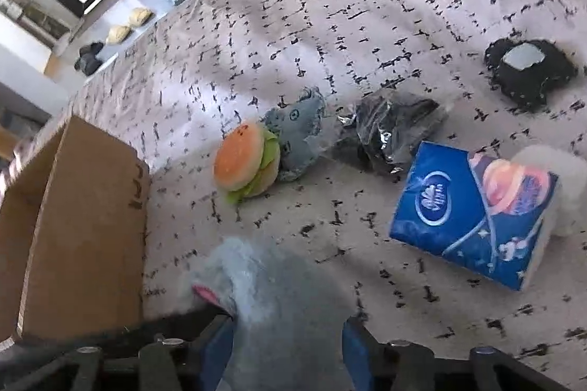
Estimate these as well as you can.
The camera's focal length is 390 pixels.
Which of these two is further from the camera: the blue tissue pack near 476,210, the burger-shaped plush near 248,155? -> The burger-shaped plush lies farther out.
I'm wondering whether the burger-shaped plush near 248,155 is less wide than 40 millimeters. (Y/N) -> N.
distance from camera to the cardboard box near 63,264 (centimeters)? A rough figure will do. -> Roughly 24 centimeters from the viewpoint.
